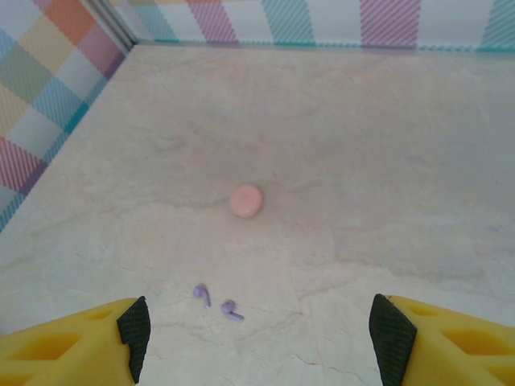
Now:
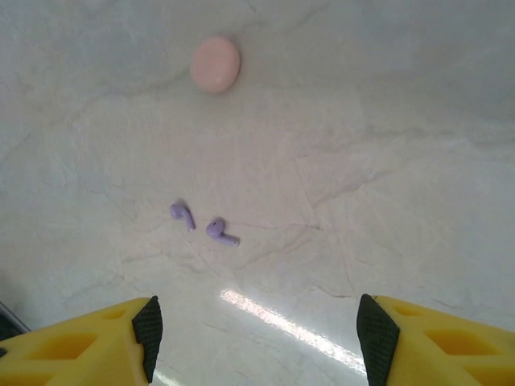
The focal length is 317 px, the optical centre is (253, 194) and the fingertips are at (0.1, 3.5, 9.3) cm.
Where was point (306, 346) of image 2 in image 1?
out of view
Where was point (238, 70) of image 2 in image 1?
[260, 207]
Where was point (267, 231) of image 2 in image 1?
[265, 313]
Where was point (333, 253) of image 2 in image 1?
[309, 332]
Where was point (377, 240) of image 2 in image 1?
[338, 326]
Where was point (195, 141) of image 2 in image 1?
[222, 245]
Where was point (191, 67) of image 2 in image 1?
[231, 199]
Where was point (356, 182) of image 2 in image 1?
[327, 287]
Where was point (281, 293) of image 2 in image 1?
[269, 360]
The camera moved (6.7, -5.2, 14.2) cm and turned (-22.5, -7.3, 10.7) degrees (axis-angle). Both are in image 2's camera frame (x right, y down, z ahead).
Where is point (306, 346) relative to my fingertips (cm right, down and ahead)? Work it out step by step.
Same point in image 1: out of view, so can't triangulate
Depth by eye ≈ 24.9 cm
Right of the camera ≈ 4.2 cm
Down from the camera ≈ 12.1 cm
From the fingertips = (right, down, depth) − fingertips = (4.2, 12.1, 24.9) − (0.1, 3.5, 9.3) = (4.1, 8.6, 15.6) cm
Between the fingers? no
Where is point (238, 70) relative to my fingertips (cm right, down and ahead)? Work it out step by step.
Same point in image 1: (260, 207)
Lens distortion: small
Without the rotation = (260, 207) rotated by (22.5, 7.3, -10.7) degrees = (293, 72)
Parallax in x = 293 − 238 = 55 px
Pixels from centre = 293 − 253 = 40 px
Depth = (focal length × move right − pixels from centre × move ahead) ÷ parallax = (317 × 6.7 − 40 × 14.2) ÷ 55 = (2123.9 − 568) ÷ 55 = 1555.9 ÷ 55 = 28.3 cm
Right of the camera = (x − centre x) × depth ÷ focal length = (238 − 253) × 28.3 ÷ 317 = -1.3 cm
Down from the camera = (y − centre y) × depth ÷ focal length = (70 − 194) × 28.3 ÷ 317 = -11.1 cm
From the fingertips = (right, down, depth) − fingertips = (-1.3, -11.1, 28.3) − (0.1, 3.5, 9.3) = (-1.4, -14.6, 19.0) cm
Between the fingers? no
